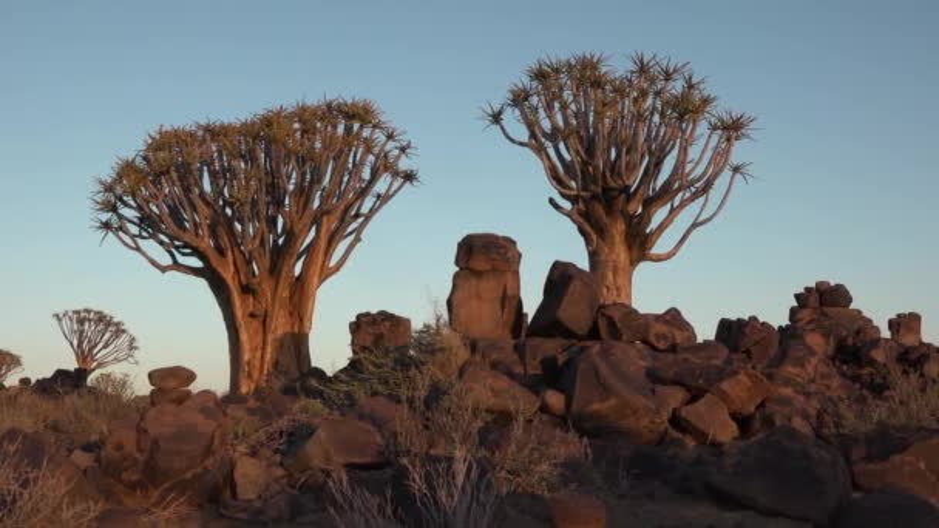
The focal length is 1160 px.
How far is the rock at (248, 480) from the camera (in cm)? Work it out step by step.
Edges: (248, 455), (248, 500)
True span ≈ 34.7 cm
Span in pixels = 500 − 455 = 45 px
Distance = focal length × true span ÷ span in pixels = 1160 × 34.7 ÷ 45 = 894.5 cm
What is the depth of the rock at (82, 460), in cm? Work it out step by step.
Edges: (69, 458), (95, 458)
True span ≈ 21.8 cm
Span in pixels = 95 − 69 = 26 px
Distance = focal length × true span ÷ span in pixels = 1160 × 21.8 ÷ 26 = 972.6 cm
